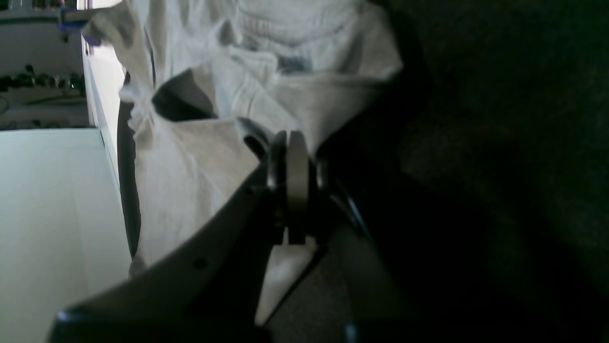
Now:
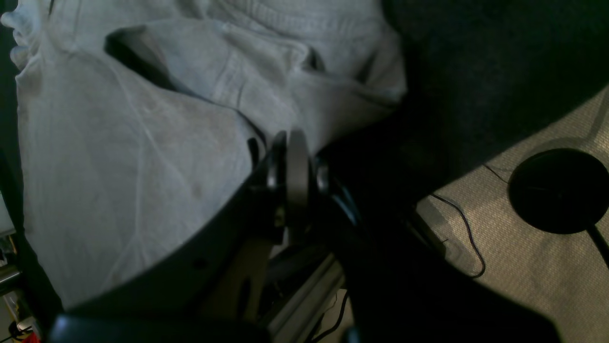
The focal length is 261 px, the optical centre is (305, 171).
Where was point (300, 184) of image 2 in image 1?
moved
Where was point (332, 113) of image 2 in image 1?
moved
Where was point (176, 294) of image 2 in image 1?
on the gripper
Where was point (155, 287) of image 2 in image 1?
on the gripper
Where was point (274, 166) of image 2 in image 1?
on the gripper
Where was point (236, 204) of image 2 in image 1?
on the gripper
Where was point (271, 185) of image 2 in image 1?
on the gripper
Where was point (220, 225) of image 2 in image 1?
on the gripper
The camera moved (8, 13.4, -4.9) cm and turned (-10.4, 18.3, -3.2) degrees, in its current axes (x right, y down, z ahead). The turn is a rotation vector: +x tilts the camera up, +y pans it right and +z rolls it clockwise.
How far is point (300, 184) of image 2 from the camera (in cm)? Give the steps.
Match in image 1: it moved, so can't triangulate
Depth by eye ~ 9.0 cm
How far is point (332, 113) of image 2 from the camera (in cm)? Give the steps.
Match in image 1: it moved, so can't triangulate
Depth by eye ~ 10.4 cm
